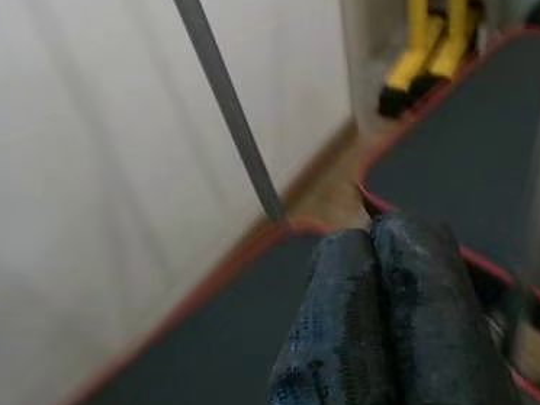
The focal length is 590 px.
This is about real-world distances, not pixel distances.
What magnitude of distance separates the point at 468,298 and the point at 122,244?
0.786 metres

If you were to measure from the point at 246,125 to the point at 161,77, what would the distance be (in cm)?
19.6

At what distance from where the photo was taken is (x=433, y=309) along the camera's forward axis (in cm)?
7.2

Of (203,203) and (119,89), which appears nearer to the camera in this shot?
(119,89)

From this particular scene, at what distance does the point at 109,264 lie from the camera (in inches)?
32.43

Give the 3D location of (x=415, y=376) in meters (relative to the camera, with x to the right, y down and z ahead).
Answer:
(0.016, 0.019, 0.066)

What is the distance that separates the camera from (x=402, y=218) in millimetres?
89

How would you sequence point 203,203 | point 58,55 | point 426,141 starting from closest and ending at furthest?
point 426,141 → point 58,55 → point 203,203

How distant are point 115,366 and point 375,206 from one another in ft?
0.768

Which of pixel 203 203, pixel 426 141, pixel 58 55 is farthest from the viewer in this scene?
pixel 203 203

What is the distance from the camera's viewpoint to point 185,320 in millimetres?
461

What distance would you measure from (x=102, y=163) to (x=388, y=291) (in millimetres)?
697

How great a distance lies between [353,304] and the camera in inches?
2.95

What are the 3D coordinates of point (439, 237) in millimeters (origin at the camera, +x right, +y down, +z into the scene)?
(25, 5, 84)

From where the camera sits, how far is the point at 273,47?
90.3cm

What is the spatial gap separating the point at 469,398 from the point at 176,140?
78.1cm

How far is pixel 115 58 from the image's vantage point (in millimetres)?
684

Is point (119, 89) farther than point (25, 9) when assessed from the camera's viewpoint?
Yes

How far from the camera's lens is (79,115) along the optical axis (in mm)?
682

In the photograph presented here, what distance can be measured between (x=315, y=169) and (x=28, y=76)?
63.2 centimetres

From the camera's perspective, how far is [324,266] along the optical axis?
0.084 metres

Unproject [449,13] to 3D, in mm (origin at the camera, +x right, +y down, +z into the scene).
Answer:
(412, -433, 1283)
